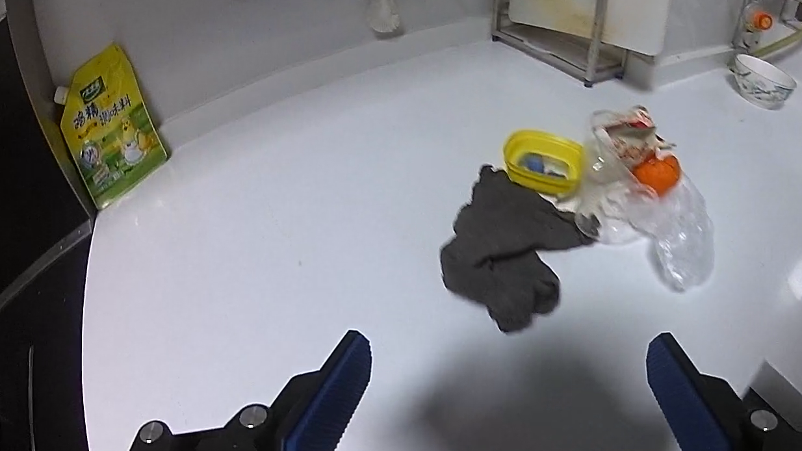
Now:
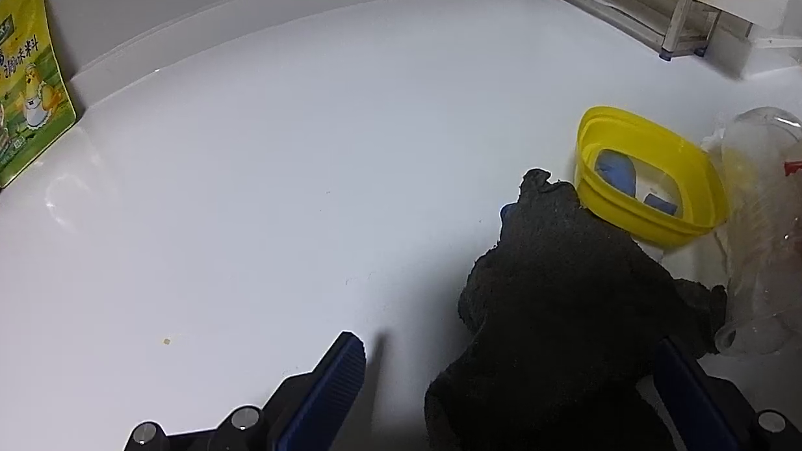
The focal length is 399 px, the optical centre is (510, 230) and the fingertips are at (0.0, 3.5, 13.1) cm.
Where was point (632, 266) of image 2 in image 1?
[536, 203]
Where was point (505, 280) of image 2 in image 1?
[473, 212]
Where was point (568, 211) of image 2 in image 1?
[502, 182]
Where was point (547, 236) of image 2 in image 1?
[491, 193]
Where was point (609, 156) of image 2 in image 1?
[530, 155]
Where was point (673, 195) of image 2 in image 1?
[565, 171]
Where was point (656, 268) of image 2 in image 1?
[549, 204]
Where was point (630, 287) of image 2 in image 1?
[533, 211]
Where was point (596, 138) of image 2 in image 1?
[521, 147]
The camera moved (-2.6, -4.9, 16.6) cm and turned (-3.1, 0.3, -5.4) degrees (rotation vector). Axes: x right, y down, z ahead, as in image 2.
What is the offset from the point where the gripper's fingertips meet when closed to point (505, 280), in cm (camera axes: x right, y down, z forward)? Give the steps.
In image 1: (473, 212)
Lens distortion: small
With the camera's turn undone = (473, 212) rotated by (3.1, -0.3, 5.4) degrees = (474, 187)
Shift in y = 187 − 280 = -93 px
Pixels from centre = 187 − 230 = -43 px
Depth = (focal length × move down − pixels from centre × move ahead) / shift = (399 × (-4.9) − (-43) × 16.6) / (-93) = (-1955.1 − (-713.8)) / (-93) = -1241.3 / (-93) = 13.3 cm
Right of the camera = (x − centre x) × depth / focal length = (505 − 510) × 13.3 / 399 = -0.2 cm
Down from the camera = (y − centre y) × depth / focal length = (280 − 230) × 13.3 / 399 = 1.7 cm
From the fingertips = (right, down, depth) − fingertips = (-0.2, 1.7, 13.3) − (0.0, 3.5, 13.1) = (-0.2, -1.8, 0.2) cm
Between the fingers? maybe
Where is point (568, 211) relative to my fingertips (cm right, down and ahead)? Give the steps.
In image 1: (502, 182)
Lens distortion: small
With the camera's turn undone = (502, 182) rotated by (3.1, -0.3, 5.4) degrees = (505, 159)
Shift in x = 505 − 568 = -63 px
Pixels from centre = 505 − 510 = -5 px
Depth = (focal length × move right − pixels from centre × move ahead) / shift = (399 × (-2.6) − (-5) × 16.6) / (-63) = (-1037.4 − (-83)) / (-63) = -954.4 / (-63) = 15.1 cm
Right of the camera = (x − centre x) × depth / focal length = (568 − 510) × 15.1 / 399 = 2.2 cm
Down from the camera = (y − centre y) × depth / focal length = (211 − 230) × 15.1 / 399 = -0.7 cm
From the fingertips = (right, down, depth) − fingertips = (2.2, -0.7, 15.1) − (0.0, 3.5, 13.1) = (2.2, -4.2, 2.0) cm
Between the fingers? no
